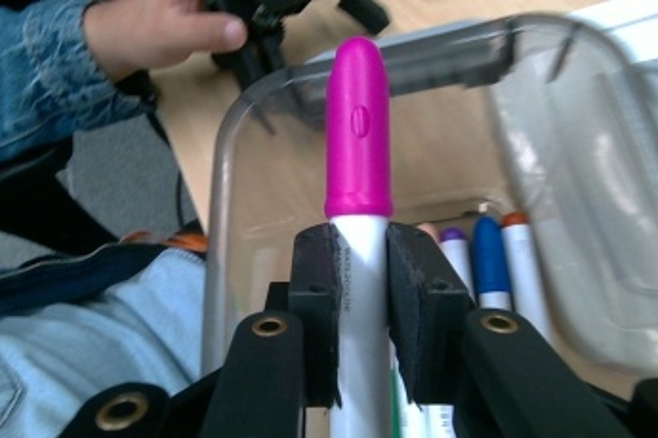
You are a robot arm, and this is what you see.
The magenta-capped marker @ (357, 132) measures 1.6 cm across.
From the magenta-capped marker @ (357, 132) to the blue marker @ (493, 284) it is 16.9 cm.
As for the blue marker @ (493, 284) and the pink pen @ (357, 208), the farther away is the blue marker.
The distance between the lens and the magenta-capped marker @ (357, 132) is 10.2 cm.
